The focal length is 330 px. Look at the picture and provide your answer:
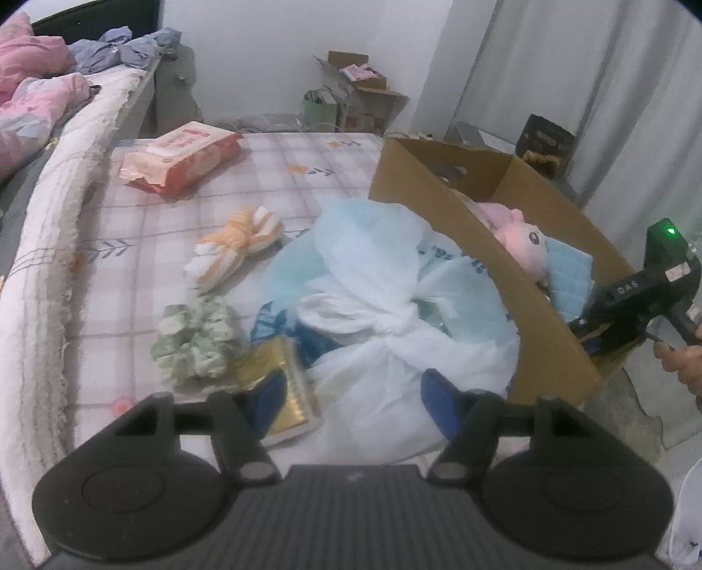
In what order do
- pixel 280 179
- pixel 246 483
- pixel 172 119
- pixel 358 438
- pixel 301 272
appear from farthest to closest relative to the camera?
pixel 172 119 > pixel 280 179 > pixel 301 272 > pixel 358 438 > pixel 246 483

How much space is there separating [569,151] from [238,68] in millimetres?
1728

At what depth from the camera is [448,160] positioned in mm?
453

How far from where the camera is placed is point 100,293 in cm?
26.8

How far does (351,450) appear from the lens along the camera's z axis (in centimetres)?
21.2

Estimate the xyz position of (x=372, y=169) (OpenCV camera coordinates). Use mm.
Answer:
(31, -231, 564)

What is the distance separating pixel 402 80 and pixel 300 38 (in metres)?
0.655

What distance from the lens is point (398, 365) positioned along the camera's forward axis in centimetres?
21.5

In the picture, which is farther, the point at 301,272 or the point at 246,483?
the point at 301,272

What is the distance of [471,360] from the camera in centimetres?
20.1

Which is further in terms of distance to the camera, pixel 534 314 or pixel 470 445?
pixel 534 314

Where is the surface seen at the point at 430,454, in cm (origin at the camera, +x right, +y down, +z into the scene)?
(6.4, 13.4, 24.9)

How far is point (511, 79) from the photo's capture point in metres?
1.227

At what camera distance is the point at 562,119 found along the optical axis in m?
1.094

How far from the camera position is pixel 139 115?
2.694 feet

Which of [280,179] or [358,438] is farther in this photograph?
[280,179]

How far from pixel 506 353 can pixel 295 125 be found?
74.86 inches

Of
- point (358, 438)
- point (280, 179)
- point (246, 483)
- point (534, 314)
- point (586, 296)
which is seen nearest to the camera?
point (246, 483)

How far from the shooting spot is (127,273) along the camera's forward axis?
0.296 metres

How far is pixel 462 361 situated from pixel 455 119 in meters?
1.846

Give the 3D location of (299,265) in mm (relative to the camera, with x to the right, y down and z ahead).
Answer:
(-49, -27, 286)

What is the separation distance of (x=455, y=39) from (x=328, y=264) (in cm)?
166.9

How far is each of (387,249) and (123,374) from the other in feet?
0.824
